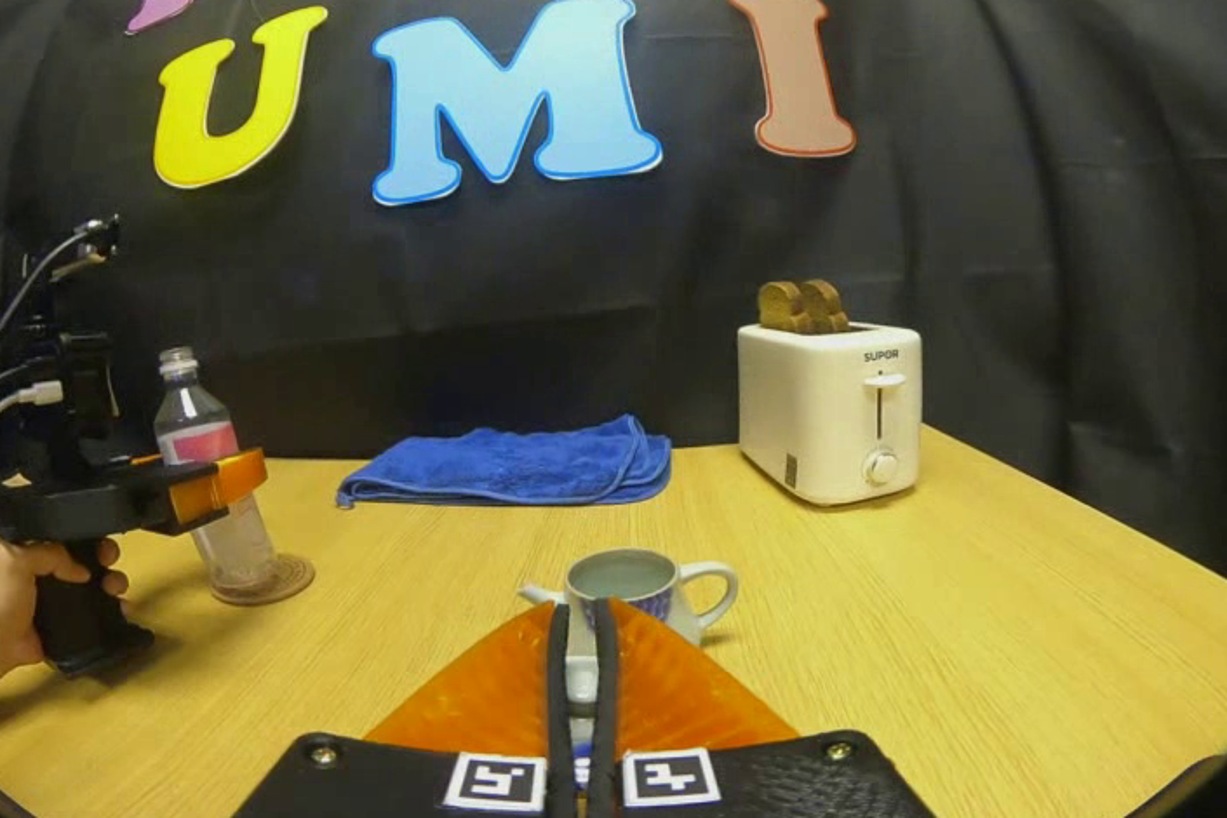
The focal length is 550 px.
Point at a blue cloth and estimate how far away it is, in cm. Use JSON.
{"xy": [608, 462], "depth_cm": 57.7}
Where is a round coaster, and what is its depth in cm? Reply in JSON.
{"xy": [289, 571], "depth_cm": 38.2}
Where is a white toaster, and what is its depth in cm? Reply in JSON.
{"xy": [824, 383], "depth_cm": 42.7}
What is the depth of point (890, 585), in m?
0.30
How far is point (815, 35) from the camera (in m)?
0.59
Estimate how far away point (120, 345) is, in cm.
64.9
